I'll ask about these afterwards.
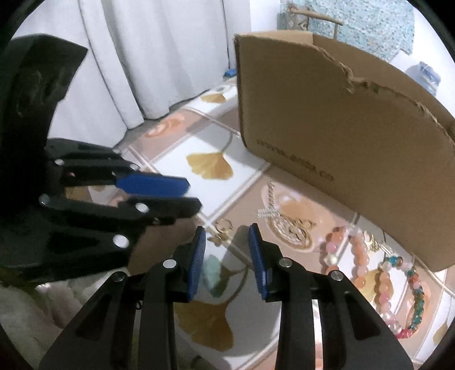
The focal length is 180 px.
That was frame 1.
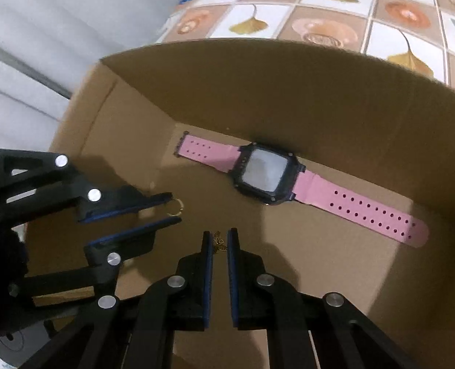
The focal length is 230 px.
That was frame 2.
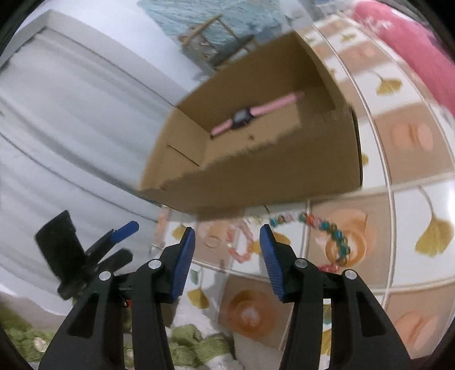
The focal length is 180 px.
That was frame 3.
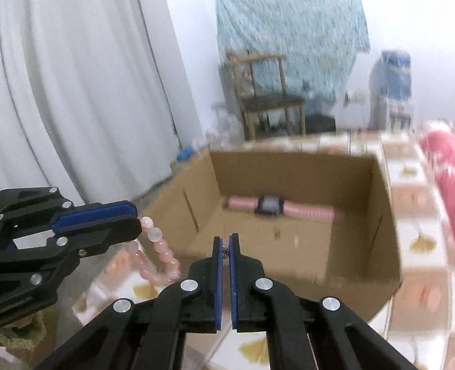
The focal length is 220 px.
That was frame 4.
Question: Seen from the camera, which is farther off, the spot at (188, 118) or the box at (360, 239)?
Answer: The spot at (188, 118) lies farther out.

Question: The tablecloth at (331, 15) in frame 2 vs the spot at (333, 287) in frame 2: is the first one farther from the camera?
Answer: yes

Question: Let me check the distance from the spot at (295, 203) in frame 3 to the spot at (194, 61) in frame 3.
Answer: Roughly 204.1 cm in a straight line.

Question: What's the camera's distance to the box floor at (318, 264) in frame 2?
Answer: That's 14.5 cm.

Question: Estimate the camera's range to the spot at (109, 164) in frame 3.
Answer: I'd estimate 110.8 cm.

